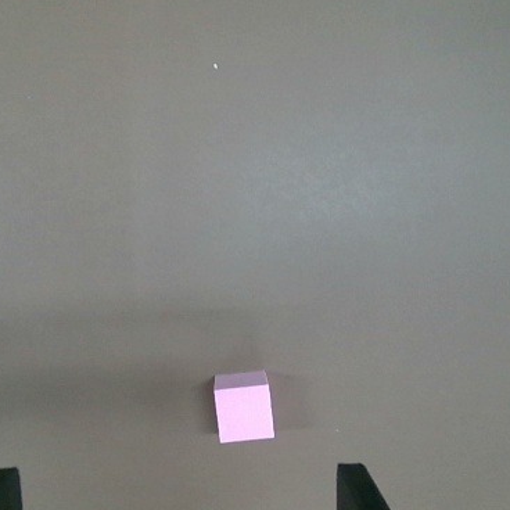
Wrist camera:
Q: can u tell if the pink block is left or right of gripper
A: right
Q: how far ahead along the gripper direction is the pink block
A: 41.0 centimetres
